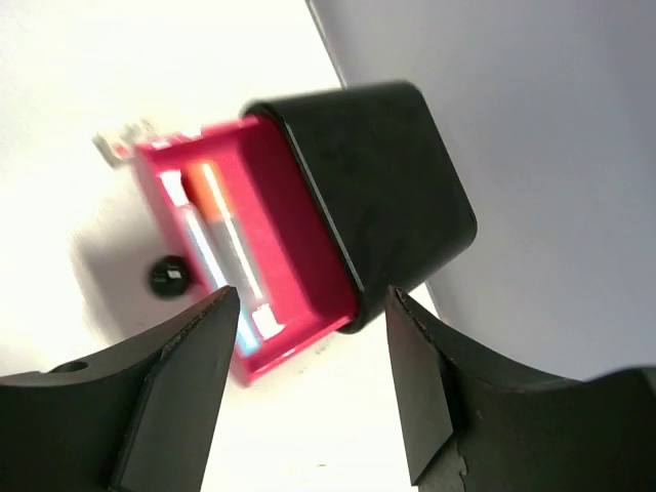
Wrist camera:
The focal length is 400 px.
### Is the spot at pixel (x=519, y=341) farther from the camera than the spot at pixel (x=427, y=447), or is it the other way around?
The spot at pixel (x=519, y=341)

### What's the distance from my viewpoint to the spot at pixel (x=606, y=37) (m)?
Approx. 0.401 meters

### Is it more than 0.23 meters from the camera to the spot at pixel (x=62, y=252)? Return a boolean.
True

